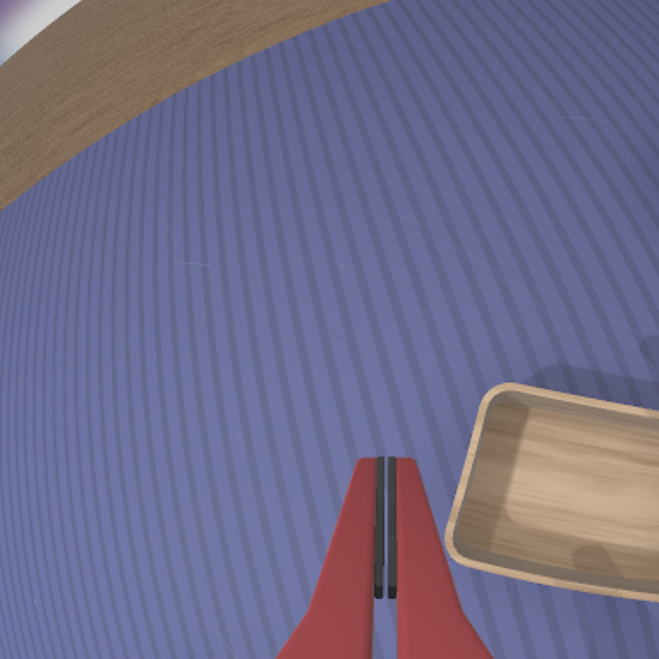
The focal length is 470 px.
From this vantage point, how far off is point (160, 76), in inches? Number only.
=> 76.5
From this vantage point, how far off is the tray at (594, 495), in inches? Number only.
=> 7.7
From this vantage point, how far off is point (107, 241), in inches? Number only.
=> 15.2
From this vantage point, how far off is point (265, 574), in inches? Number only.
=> 9.7
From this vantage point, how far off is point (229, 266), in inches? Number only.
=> 12.7
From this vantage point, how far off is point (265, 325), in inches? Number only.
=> 11.7
